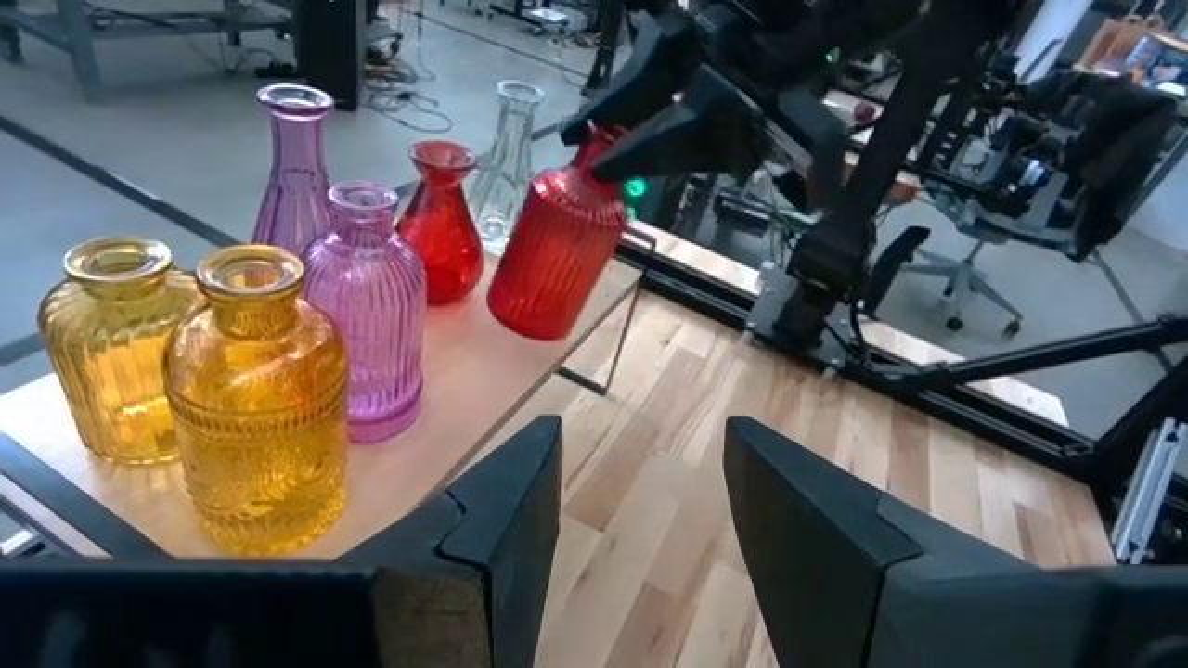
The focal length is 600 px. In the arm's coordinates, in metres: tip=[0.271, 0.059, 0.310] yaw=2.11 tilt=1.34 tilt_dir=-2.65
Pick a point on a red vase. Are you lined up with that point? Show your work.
Red vase: at (439, 231)
Going straight down, the gripper lands: below the image
Offset right in the image ≈ -0.097 m
Offset up in the image ≈ 0.298 m
Image right, in the arm's axes = (cos(yaw), sin(yaw)) = (cos(2.11), sin(2.11)) = (-0.513, 0.858)
Image up, in the arm's axes = (-sin(yaw), cos(yaw)) = (-0.858, -0.513)
Move = offset right × image right + offset up × image up = -0.097 × (-0.513, 0.858) + 0.298 × (-0.858, -0.513) = (-0.206, -0.236) m
New position = tip + move = (0.271, 0.059) + (-0.206, -0.236) = (0.065, -0.177) m
Length of the move = √((-0.206)² + (-0.236)²) = 0.313 m
Lined up (within 0.02 m)? 0.313 ≥ 0.02, so no
